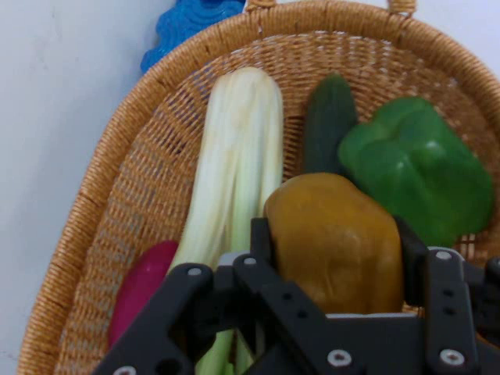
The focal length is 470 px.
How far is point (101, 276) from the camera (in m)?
0.325
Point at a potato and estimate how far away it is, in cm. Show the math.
Location: (337, 242)
Opposite edges: (275, 247), (400, 240)
Apparent span = √((400 − 275)² + (247 − 240)²) = 125 px
Real span ≈ 4.4 cm
Distance from the camera = focal length × real span / apparent span = 470 × 4.4 / 125 = 16.5 cm
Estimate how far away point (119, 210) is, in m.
0.336
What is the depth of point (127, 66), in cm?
54.5
